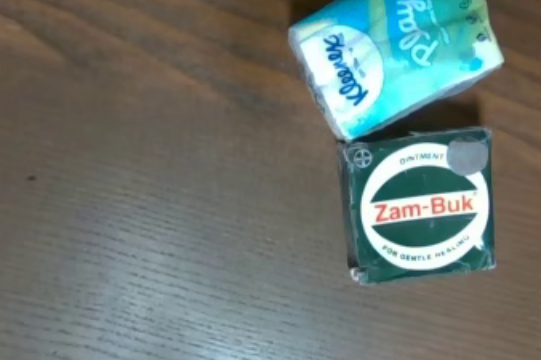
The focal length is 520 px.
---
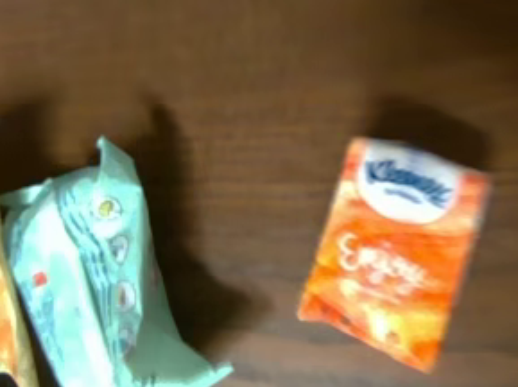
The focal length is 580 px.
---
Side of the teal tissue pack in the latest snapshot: left.
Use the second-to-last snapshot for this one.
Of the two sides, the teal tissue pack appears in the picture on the right.
